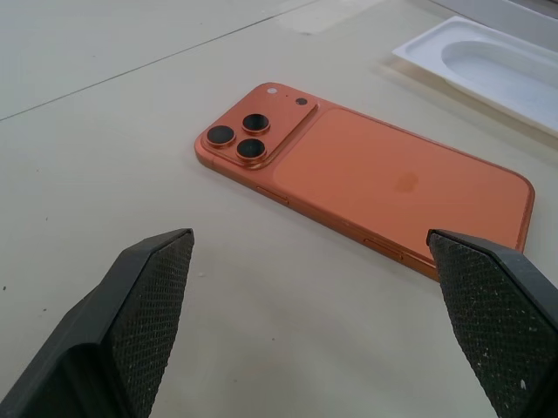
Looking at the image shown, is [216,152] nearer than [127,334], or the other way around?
[127,334]

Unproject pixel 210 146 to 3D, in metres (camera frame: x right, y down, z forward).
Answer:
(-0.038, -0.036, 0.191)

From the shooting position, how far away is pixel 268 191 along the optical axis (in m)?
0.176

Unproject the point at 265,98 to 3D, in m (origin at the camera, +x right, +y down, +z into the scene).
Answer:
(-0.009, -0.071, 0.216)

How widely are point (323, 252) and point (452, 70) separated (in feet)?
0.686

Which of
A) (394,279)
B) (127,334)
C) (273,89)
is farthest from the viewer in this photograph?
(273,89)

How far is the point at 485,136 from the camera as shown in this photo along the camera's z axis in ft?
0.741

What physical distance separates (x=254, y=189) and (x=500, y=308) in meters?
0.135

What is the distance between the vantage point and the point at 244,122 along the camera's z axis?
0.198 metres

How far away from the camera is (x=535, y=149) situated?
0.715 ft

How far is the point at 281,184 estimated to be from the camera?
0.569 feet

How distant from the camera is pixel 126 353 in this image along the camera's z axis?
2.40 inches

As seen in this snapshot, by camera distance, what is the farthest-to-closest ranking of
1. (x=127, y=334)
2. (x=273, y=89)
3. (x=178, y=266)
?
(x=273, y=89) > (x=178, y=266) > (x=127, y=334)

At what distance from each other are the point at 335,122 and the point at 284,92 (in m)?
0.040

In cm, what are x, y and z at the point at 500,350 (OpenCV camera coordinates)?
(4.5, 2.8, 6.9)

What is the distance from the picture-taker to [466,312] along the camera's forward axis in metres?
0.081

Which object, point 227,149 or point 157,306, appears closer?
point 157,306

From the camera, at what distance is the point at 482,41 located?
290 millimetres

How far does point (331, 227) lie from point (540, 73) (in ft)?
0.771

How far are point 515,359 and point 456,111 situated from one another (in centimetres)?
21.8

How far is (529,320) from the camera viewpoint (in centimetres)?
6.1
